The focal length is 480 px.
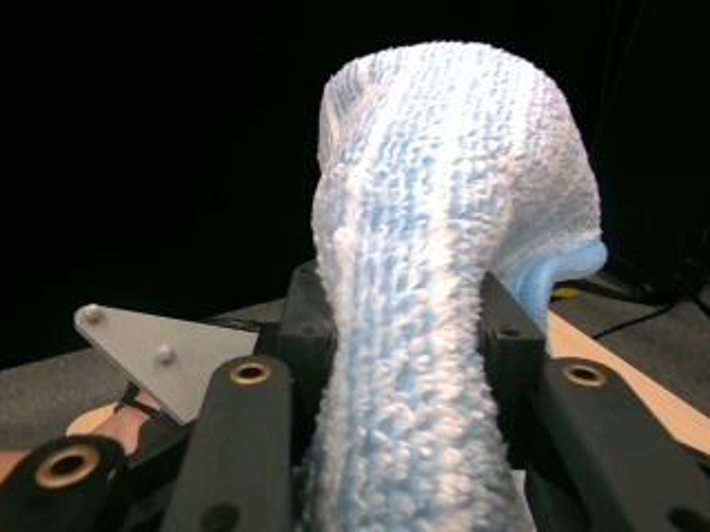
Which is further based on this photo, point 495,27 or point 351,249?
point 495,27

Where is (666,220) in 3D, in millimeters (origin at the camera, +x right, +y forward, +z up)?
(1040, 1622, 152)

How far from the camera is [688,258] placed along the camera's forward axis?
1.75 metres

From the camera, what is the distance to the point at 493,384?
0.08 meters

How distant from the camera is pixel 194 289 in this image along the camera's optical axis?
119.0cm

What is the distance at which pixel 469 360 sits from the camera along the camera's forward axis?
73 mm

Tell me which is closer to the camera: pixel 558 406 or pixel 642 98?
pixel 558 406

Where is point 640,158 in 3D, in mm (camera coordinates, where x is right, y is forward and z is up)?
(914, 1557, 346)

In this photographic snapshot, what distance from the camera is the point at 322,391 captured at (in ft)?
0.26

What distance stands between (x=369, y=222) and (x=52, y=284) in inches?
44.79

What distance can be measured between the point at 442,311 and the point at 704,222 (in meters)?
2.12

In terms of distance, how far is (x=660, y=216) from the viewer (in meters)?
1.62

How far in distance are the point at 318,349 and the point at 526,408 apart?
1.33 inches

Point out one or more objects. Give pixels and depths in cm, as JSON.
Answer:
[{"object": "sock", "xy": [442, 275], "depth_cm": 7.8}]

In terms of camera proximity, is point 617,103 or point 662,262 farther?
point 662,262

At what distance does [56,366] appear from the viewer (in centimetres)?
146.3

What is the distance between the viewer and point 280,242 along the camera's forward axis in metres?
1.24
